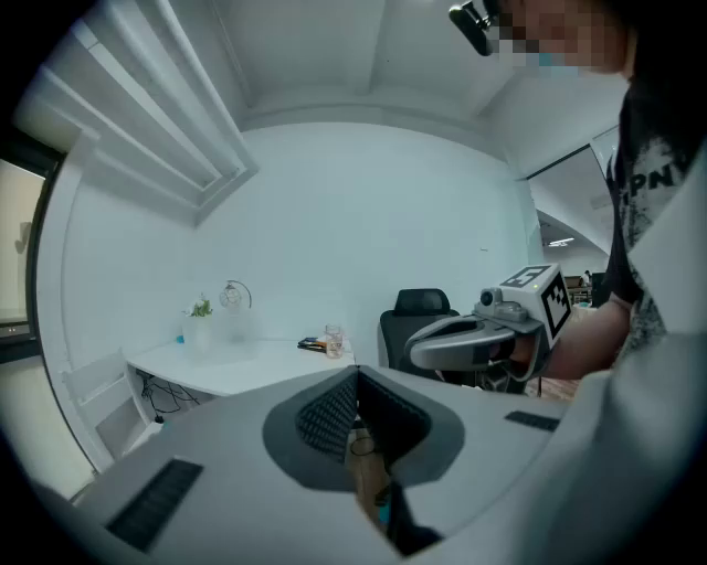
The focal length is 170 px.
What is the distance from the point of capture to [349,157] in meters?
1.09

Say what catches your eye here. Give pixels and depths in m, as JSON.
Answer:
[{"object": "flowers", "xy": [201, 309], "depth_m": 0.688}]

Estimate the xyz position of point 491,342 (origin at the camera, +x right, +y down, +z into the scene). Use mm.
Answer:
(127, 55, 125)

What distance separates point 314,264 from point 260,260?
37.6 cm

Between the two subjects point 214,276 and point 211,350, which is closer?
point 211,350

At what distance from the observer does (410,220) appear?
1.12 metres

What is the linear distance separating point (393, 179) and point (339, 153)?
1.499 ft

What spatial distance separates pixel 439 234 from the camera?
44.65 inches

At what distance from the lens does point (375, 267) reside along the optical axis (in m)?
1.10

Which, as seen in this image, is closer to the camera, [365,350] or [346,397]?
[346,397]

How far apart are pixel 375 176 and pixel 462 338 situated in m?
1.28

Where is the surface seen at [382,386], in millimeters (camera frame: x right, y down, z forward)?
(15, 56, 82)

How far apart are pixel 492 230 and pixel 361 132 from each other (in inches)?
54.33

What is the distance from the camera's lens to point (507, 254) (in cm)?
119.0

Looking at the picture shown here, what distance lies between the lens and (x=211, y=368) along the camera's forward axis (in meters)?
0.58

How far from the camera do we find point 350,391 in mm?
95

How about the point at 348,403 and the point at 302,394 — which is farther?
the point at 348,403

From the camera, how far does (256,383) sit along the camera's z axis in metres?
0.55
